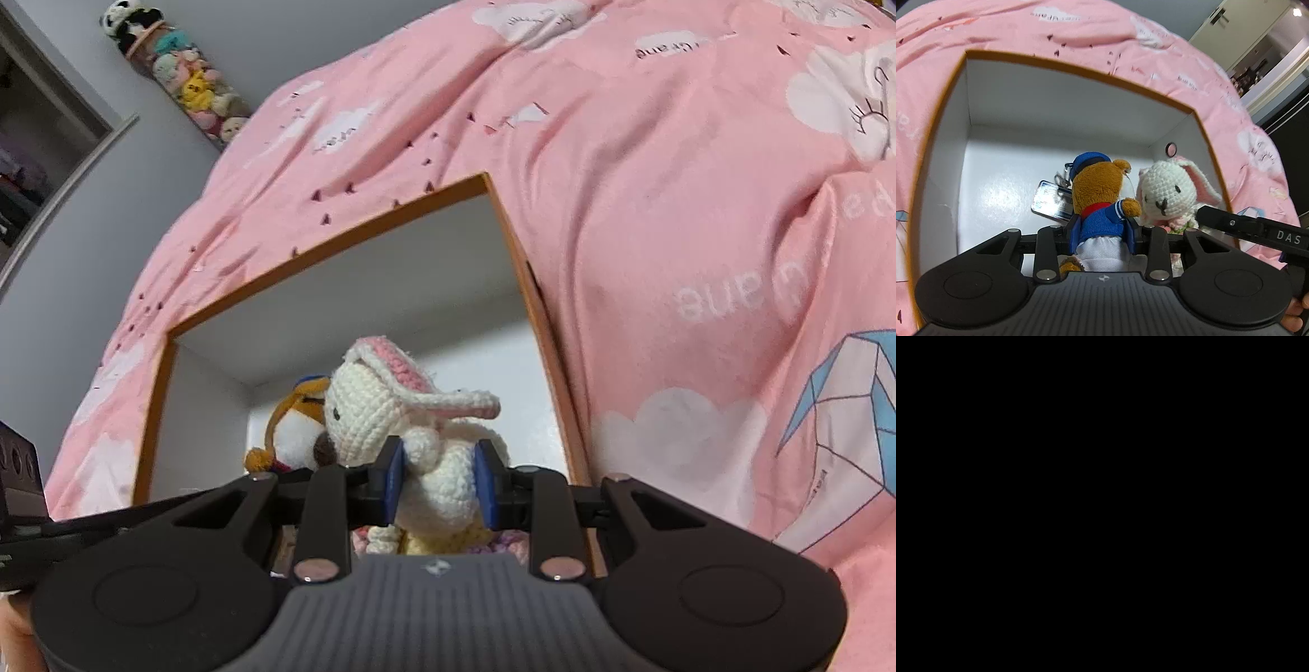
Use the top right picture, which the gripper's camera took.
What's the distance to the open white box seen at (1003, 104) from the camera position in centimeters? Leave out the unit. 18.8
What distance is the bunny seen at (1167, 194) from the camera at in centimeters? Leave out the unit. 15.8
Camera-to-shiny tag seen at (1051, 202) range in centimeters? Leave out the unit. 21.7
